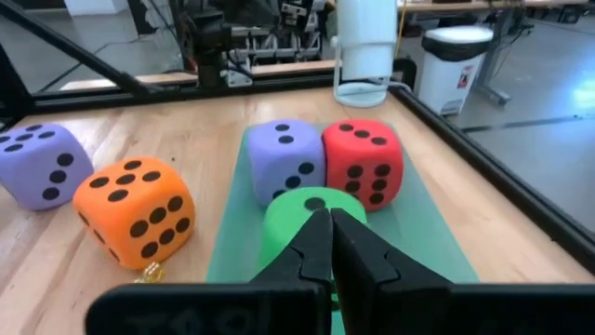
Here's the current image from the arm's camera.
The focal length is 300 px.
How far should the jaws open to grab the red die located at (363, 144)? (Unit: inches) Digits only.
3.1
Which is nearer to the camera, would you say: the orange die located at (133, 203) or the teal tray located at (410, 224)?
orange die
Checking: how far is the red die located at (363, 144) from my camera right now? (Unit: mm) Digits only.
313
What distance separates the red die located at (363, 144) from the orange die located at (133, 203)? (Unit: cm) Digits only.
22.1
